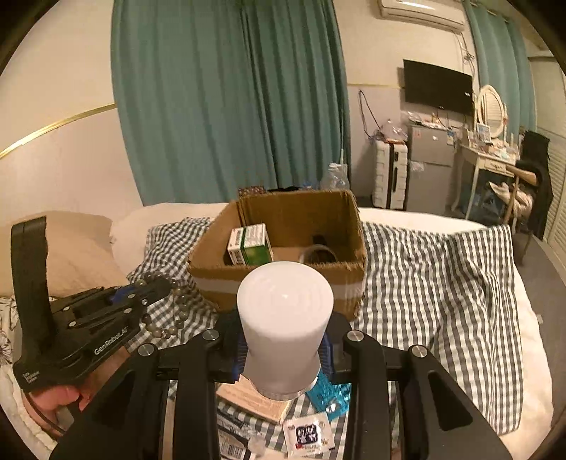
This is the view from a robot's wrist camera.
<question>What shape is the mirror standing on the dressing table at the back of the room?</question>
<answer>The mirror is oval.</answer>
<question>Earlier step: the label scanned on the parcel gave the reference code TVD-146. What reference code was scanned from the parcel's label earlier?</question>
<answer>TVD-146</answer>
<question>depth check: the beads at (173, 318) vs the surface at (320, 98), which is farther</question>
<answer>surface at (320, 98)</answer>
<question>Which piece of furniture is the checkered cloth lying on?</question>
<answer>The bed.</answer>
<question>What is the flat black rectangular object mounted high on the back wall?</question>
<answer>It is a television or flat screen.</answer>
<question>Report the depth value at the spot at (327, 393). Report lengths in m.</question>
<answer>0.251</answer>
<question>Of the surface at (372, 318) and the tan booklet at (255, 398), which lies nearer to the camera?</question>
<answer>tan booklet at (255, 398)</answer>
